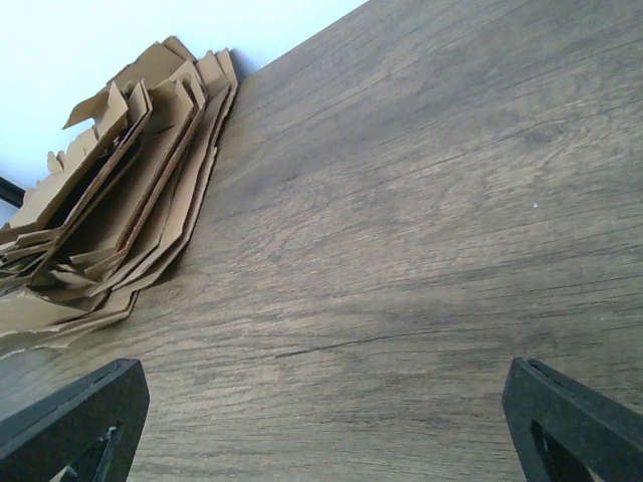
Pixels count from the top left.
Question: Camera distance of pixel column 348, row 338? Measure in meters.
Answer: 0.218m, roughly.

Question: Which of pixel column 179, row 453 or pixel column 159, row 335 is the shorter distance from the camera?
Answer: Going with pixel column 179, row 453.

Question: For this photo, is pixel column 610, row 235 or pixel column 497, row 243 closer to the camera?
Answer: Pixel column 610, row 235 is closer.

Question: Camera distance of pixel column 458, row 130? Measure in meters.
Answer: That's 0.254m.

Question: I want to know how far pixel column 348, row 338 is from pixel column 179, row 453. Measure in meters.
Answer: It's about 0.133m.

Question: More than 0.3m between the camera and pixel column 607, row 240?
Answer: no

